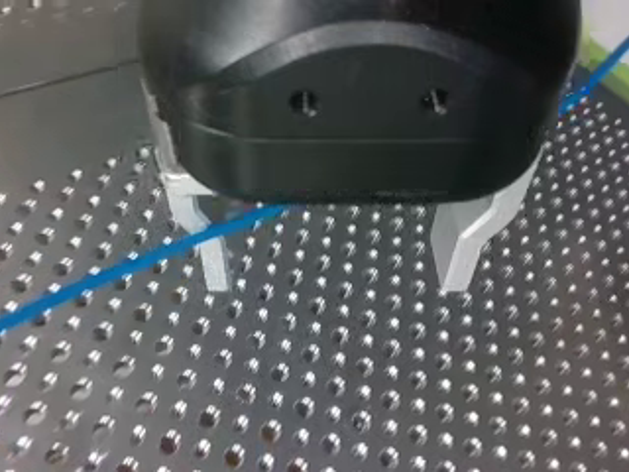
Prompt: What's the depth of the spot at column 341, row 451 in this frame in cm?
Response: Depth: 27.0 cm.

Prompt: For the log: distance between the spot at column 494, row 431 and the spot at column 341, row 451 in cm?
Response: It's about 8.2 cm.

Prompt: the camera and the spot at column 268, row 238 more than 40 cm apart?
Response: no

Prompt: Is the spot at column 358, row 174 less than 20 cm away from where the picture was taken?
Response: yes

